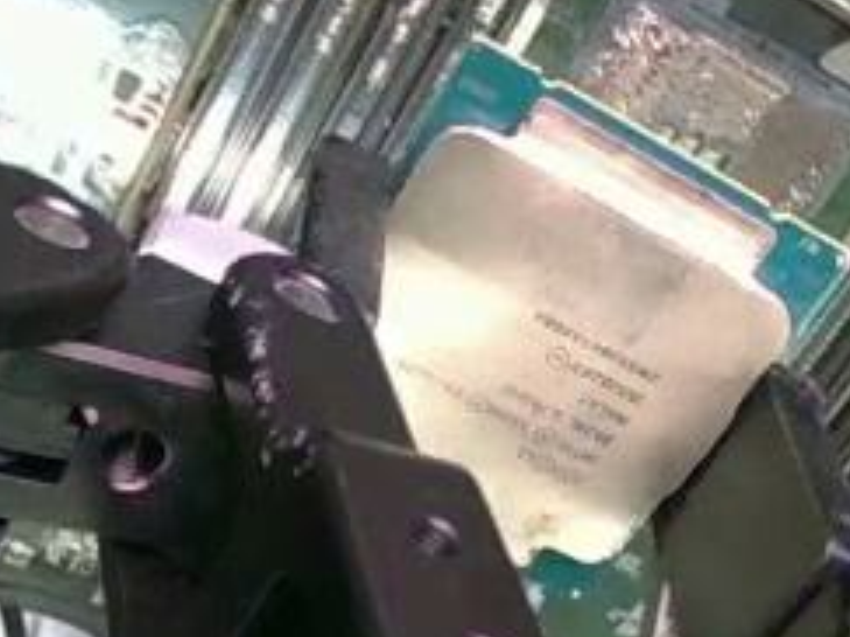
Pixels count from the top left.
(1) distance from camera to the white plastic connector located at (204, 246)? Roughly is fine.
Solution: 12 centimetres.
